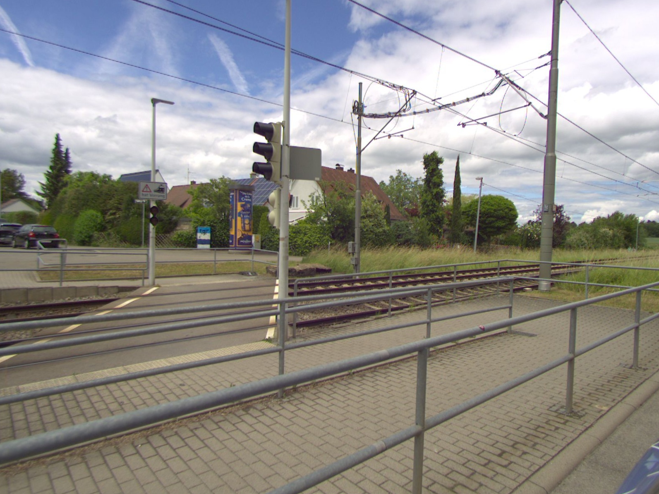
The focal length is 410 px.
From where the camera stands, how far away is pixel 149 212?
27.0 metres

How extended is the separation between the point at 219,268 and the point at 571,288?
41.6ft

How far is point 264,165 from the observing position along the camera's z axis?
5.95 meters

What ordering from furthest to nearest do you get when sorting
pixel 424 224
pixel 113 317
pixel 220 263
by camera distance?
pixel 424 224
pixel 220 263
pixel 113 317

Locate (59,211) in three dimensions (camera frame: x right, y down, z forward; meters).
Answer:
(-20.43, -2.61, 31.31)

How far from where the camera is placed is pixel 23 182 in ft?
188

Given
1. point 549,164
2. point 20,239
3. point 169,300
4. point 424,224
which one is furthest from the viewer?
point 424,224

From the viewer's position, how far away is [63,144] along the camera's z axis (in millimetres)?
54406

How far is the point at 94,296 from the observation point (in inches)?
427

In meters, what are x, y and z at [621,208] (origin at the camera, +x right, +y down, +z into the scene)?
(51.34, -6.52, 71.47)

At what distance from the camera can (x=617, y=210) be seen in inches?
2840

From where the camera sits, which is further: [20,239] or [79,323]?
[20,239]

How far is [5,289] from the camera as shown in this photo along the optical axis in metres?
9.72

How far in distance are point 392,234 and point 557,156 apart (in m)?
18.8

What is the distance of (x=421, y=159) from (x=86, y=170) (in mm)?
36175

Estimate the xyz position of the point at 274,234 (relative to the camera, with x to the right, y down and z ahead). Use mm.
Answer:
(-3669, -804, 27606)

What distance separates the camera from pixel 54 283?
11.4 meters

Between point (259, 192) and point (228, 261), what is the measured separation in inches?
1559

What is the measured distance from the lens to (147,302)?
9616 mm

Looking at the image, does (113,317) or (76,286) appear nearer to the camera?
(113,317)

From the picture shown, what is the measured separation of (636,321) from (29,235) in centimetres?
2832

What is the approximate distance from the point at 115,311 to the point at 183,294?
2384 mm

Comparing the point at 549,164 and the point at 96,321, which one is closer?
the point at 96,321
